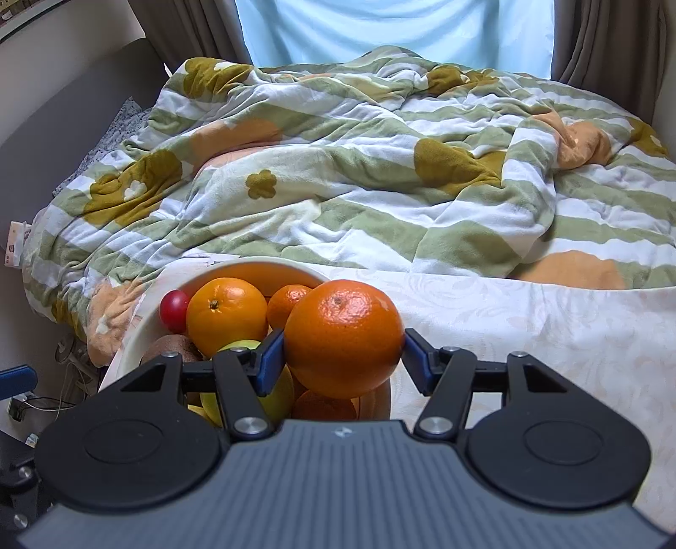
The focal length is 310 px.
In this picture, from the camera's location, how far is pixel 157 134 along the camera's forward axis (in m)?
0.771

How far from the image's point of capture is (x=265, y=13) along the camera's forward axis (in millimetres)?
1021

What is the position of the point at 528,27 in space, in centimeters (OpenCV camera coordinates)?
(72.5, -89.6, 80.1)

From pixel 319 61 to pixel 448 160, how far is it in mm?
1000

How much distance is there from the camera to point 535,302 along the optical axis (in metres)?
0.200

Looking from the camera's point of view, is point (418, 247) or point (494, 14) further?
point (494, 14)

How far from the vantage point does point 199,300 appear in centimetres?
18.5

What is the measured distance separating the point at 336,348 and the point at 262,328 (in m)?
0.091

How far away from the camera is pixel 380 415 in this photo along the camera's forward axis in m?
0.143

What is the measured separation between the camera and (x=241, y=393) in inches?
2.75

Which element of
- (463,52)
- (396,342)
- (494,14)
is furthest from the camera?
(463,52)

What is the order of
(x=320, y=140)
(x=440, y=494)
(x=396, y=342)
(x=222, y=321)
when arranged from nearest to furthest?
(x=440, y=494)
(x=396, y=342)
(x=222, y=321)
(x=320, y=140)

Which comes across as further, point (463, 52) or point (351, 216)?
point (463, 52)

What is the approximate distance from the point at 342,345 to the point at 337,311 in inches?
0.53

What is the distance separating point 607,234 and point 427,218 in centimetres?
33.8

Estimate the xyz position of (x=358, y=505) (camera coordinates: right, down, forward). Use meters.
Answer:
(0.003, 0.038, 0.037)

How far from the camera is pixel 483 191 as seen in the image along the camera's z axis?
0.438 meters

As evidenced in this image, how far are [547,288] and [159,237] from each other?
0.699 m

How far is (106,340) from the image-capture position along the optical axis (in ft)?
1.598

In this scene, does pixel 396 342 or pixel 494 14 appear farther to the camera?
pixel 494 14

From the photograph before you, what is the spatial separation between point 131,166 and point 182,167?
180 millimetres

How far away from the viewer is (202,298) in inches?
7.27

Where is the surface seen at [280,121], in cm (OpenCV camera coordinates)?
(-14.2, -32.3, 68.1)
